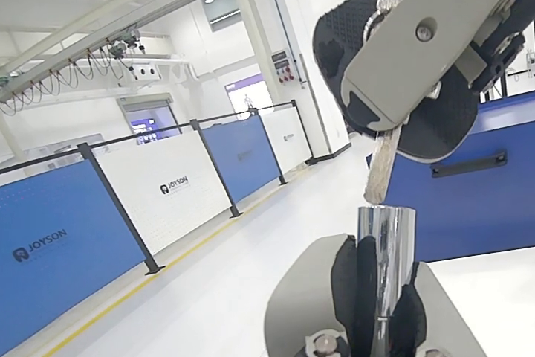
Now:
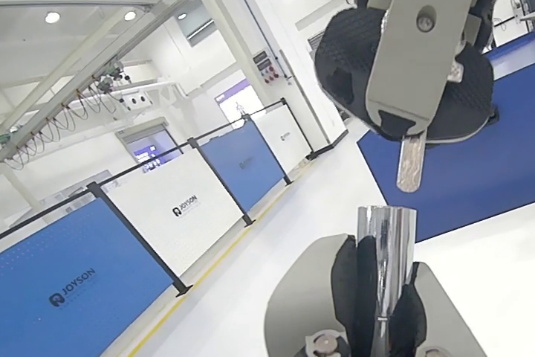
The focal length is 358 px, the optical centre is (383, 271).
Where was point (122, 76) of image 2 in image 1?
[136, 45]
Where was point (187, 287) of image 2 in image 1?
[159, 267]
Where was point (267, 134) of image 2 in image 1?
[270, 131]
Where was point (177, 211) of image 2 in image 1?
[164, 189]
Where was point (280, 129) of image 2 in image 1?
[285, 129]
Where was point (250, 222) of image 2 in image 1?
[236, 213]
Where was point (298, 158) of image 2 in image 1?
[297, 160]
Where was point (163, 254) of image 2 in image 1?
[140, 229]
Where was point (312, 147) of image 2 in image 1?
[313, 153]
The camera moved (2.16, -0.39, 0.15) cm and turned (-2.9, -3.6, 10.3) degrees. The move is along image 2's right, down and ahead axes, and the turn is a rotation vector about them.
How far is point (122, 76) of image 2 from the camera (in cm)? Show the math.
In image 1: (136, 45)
Lens distortion: too large to triangulate
Depth ~ 549.5 cm
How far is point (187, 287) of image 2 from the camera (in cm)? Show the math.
In image 1: (159, 267)
Lens distortion: small
Corrected for the turn = (159, 267) rotated by (2.9, 3.6, -10.3) degrees = (190, 286)
Parallax in x = 190 - 187 = 3 px, too small to triangulate
Depth ~ 339.5 cm
